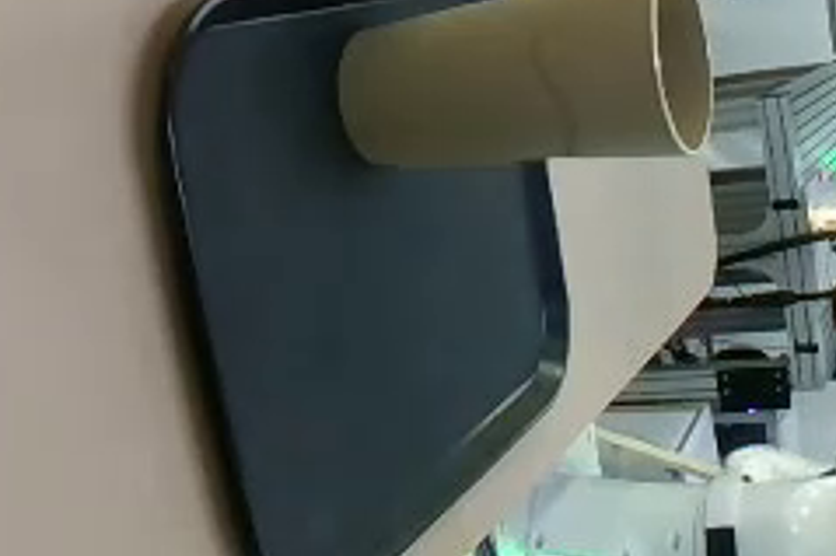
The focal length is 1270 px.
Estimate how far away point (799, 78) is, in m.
2.975
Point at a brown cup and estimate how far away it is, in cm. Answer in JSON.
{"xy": [585, 68], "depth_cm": 51.9}
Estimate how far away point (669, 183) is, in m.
1.055
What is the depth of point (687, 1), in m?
0.575
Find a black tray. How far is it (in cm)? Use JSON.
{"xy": [376, 309], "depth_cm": 59.4}
